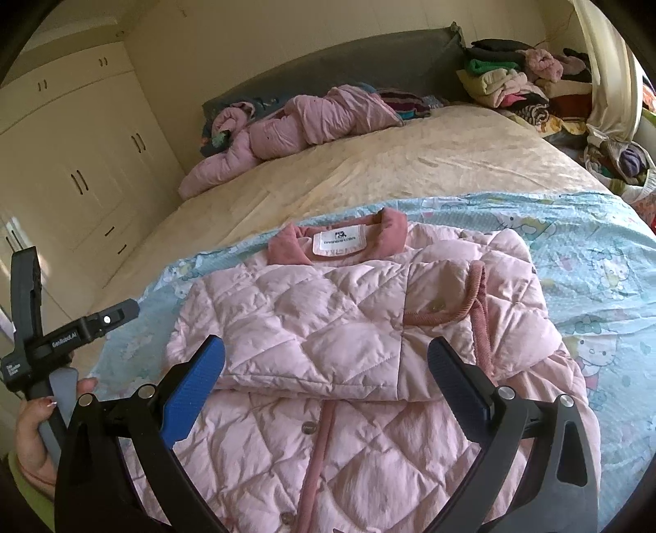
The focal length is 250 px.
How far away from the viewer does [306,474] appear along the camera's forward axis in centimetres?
16.8

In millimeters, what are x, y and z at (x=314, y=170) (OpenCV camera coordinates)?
(-43, -363, 878)

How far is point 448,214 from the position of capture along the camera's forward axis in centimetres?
41.1

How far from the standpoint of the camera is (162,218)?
214.7 centimetres

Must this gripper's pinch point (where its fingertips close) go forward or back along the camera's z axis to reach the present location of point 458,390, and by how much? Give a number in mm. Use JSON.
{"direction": "back", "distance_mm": 54}

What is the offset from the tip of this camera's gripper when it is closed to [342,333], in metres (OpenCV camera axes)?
(0.014, 0.022, 0.098)

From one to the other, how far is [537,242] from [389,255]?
25.6cm

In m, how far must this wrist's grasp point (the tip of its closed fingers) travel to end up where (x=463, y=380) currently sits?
0.073

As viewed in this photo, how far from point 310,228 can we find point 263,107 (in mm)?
1396

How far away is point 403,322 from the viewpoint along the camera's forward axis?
0.737 ft

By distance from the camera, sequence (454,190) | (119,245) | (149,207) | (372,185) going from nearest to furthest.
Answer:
(454,190) → (372,185) → (119,245) → (149,207)

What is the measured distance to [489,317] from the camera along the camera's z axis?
0.209 meters

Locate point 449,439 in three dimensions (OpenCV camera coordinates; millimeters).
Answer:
(101, 139, 154)

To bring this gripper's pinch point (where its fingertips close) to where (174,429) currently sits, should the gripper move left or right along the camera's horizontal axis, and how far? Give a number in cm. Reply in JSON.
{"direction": "left", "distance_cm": 5.1}

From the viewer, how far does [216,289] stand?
0.357 meters

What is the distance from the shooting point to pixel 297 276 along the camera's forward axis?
0.308 m

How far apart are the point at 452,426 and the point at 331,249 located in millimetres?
315

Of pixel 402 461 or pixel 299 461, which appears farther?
pixel 299 461

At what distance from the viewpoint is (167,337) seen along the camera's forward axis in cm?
42.5

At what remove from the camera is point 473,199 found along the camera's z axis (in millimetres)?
419

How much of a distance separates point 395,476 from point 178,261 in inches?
28.02

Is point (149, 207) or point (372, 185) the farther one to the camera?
point (149, 207)

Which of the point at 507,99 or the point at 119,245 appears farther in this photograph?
the point at 119,245

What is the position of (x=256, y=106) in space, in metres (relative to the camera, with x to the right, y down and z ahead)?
(-0.445, -1.053, 1.338)

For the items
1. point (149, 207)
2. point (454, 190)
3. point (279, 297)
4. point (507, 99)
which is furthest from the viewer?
point (149, 207)

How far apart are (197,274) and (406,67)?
5.843 ft

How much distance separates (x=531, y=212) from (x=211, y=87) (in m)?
2.521
